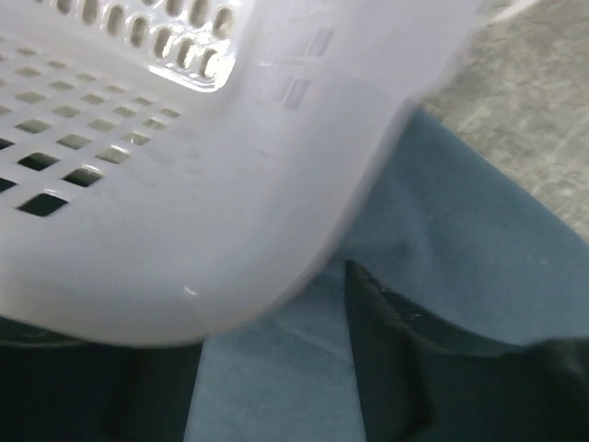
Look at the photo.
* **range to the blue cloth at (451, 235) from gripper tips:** 0.082 meters
